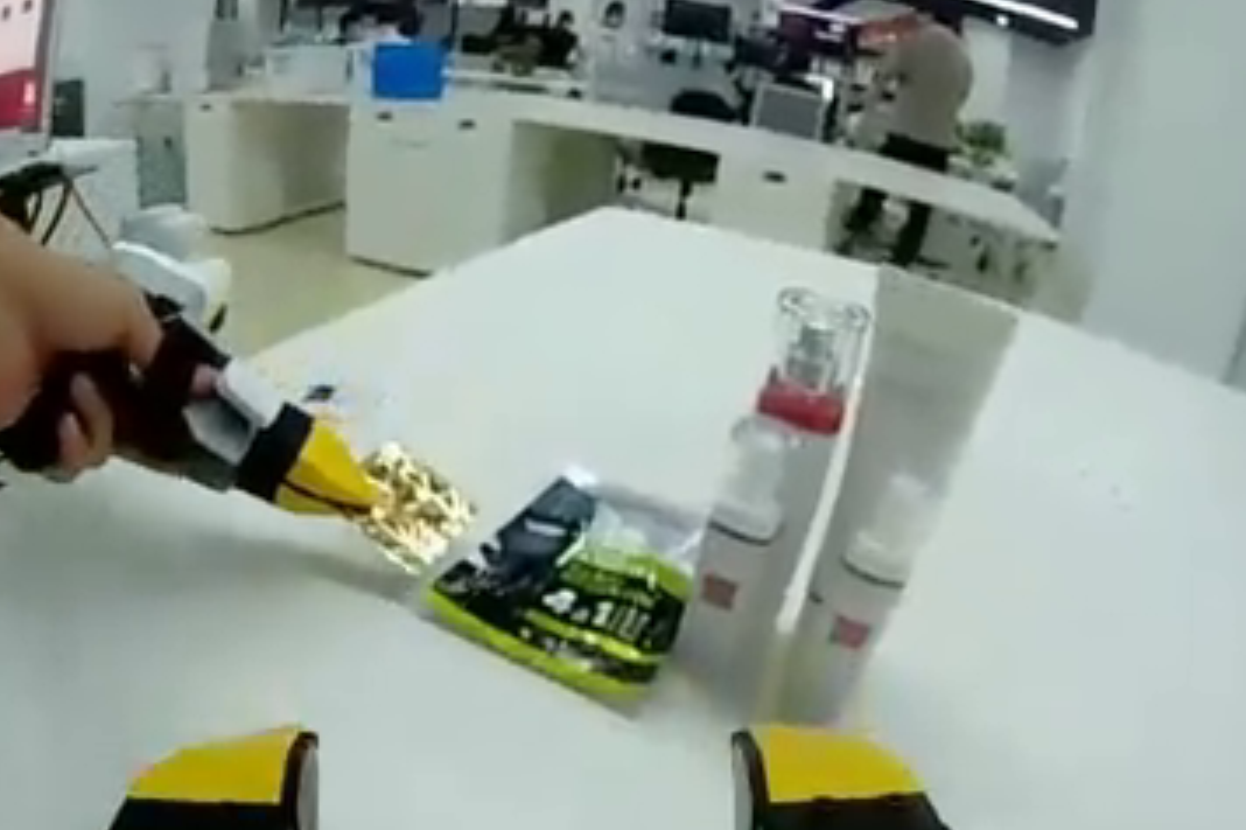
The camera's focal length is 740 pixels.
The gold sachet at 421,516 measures 60 millimetres across.
